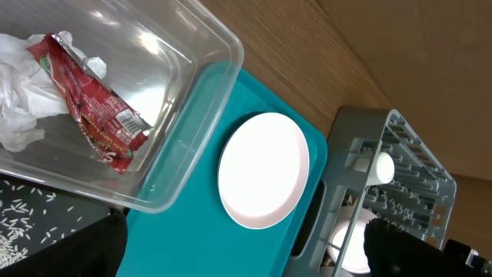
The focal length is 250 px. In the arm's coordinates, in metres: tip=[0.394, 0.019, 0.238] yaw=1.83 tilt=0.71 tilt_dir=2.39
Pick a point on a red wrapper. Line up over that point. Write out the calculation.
Red wrapper: at (110, 121)
Going straight down, the gripper lands at: (128, 152)
Gap right in the image ≈ -0.016 m
Gap up in the image ≈ 0.033 m
Image right, in the arm's axes = (cos(yaw), sin(yaw)) = (cos(1.83), sin(1.83)) = (-0.256, 0.967)
Image up, in the arm's axes = (-sin(yaw), cos(yaw)) = (-0.967, -0.256)
Move = gap right * image right + gap up * image up = -0.016 * (-0.256, 0.967) + 0.033 * (-0.967, -0.256) = (-0.028, -0.024) m
Goal = tip + move = (0.394, 0.019) + (-0.028, -0.024) = (0.366, -0.005) m
Distance to move = sqrt((-0.028)^2 + (-0.024)^2) = 0.037 m
Already lined up (within 0.02 m)? 0.037 >= 0.02, so no
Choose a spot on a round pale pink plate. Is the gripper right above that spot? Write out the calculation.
Round pale pink plate: at (264, 165)
Going straight down, the gripper lands at: (128, 152)
Gap right in the image ≈ 0.209 m
Gap up in the image ≈ -0.041 m
Image right, in the arm's axes = (cos(yaw), sin(yaw)) = (cos(1.83), sin(1.83)) = (-0.256, 0.967)
Image up, in the arm's axes = (-sin(yaw), cos(yaw)) = (-0.967, -0.256)
Move = gap right * image right + gap up * image up = 0.209 * (-0.256, 0.967) + (-0.041) * (-0.967, -0.256) = (-0.014, 0.213) m
Goal = tip + move = (0.394, 0.019) + (-0.014, 0.213) = (0.380, 0.232) m
Distance to move = sqrt((-0.014)^2 + 0.213^2) = 0.213 m
Lined up (within 0.02 m)? 0.213 >= 0.02, so no
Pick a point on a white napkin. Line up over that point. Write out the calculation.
White napkin: at (31, 98)
Going straight down, the gripper lands at: (128, 152)
Gap right in the image ≈ -0.078 m
Gap up in the image ≈ 0.055 m
Image right, in the arm's axes = (cos(yaw), sin(yaw)) = (cos(1.83), sin(1.83)) = (-0.256, 0.967)
Image up, in the arm's axes = (-sin(yaw), cos(yaw)) = (-0.967, -0.256)
Move = gap right * image right + gap up * image up = -0.078 * (-0.256, 0.967) + 0.055 * (-0.967, -0.256) = (-0.033, -0.090) m
Goal = tip + move = (0.394, 0.019) + (-0.033, -0.090) = (0.361, -0.071) m
Distance to move = sqrt((-0.033)^2 + (-0.090)^2) = 0.096 m
Already lined up (within 0.02 m)? 0.096 >= 0.02, so no
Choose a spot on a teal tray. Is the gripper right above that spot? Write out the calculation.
Teal tray: at (188, 241)
Going straight down, the gripper lands at: (128, 152)
Gap right in the image ≈ 0.078 m
Gap up in the image ≈ -0.139 m
Image right, in the arm's axes = (cos(yaw), sin(yaw)) = (cos(1.83), sin(1.83)) = (-0.256, 0.967)
Image up, in the arm's axes = (-sin(yaw), cos(yaw)) = (-0.967, -0.256)
Move = gap right * image right + gap up * image up = 0.078 * (-0.256, 0.967) + (-0.139) * (-0.967, -0.256) = (0.114, 0.111) m
Goal = tip + move = (0.394, 0.019) + (0.114, 0.111) = (0.508, 0.130) m
Distance to move = sqrt(0.114^2 + 0.111^2) = 0.159 m
Lined up (within 0.02 m)? 0.159 >= 0.02, so no
